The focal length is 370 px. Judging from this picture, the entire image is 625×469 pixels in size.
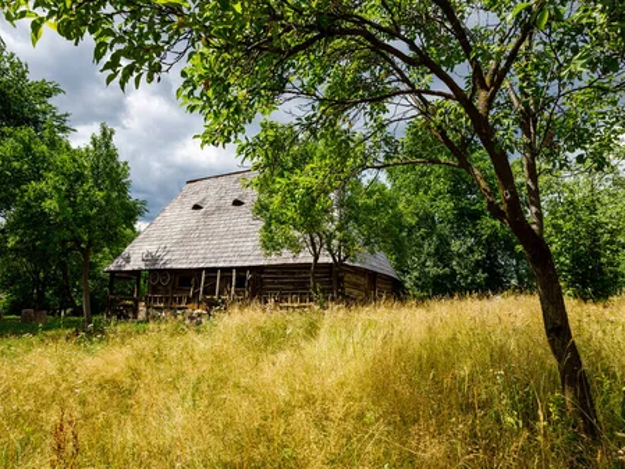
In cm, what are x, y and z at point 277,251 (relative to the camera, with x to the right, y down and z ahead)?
(-142, 66, 1440)

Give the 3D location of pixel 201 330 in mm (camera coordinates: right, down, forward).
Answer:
(-2668, 2284, 8523)

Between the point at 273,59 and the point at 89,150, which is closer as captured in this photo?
the point at 273,59

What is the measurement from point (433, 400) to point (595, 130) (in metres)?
3.47

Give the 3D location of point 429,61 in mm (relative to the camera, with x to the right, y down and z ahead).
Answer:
(1033, -1543, 3345)

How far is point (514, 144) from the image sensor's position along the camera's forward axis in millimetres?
3616

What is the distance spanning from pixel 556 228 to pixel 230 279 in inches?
564

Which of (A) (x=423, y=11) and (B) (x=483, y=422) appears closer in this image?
(B) (x=483, y=422)

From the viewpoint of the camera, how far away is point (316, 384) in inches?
143

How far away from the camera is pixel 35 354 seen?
22.9 feet

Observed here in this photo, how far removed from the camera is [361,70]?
15.4 feet

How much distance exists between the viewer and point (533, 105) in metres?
4.08

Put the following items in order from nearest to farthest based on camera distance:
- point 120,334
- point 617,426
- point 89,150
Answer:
point 617,426 < point 120,334 < point 89,150

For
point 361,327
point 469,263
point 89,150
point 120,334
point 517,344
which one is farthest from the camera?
point 469,263

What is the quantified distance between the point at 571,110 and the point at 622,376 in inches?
104

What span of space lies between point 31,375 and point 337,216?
9.95m

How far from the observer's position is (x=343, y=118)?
4.64 meters

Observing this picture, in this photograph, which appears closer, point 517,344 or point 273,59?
point 273,59

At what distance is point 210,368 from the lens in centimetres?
516

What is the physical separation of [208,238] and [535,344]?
56.2ft

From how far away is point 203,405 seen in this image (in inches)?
144

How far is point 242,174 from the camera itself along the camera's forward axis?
22.4m

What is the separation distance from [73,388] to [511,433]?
521 cm
